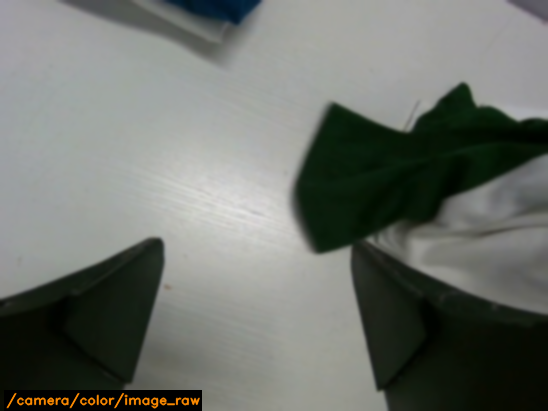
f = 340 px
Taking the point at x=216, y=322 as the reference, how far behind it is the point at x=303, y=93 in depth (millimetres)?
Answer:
It's 56 mm farther away.
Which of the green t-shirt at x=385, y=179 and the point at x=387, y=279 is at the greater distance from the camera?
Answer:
I'd go with the green t-shirt at x=385, y=179.
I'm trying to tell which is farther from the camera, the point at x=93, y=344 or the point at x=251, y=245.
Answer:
The point at x=251, y=245 is deeper.
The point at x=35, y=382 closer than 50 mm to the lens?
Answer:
nope
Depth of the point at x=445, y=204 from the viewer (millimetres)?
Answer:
The depth is 319 mm.
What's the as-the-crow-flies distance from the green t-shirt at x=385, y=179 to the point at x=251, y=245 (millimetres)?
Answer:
About 145 mm.
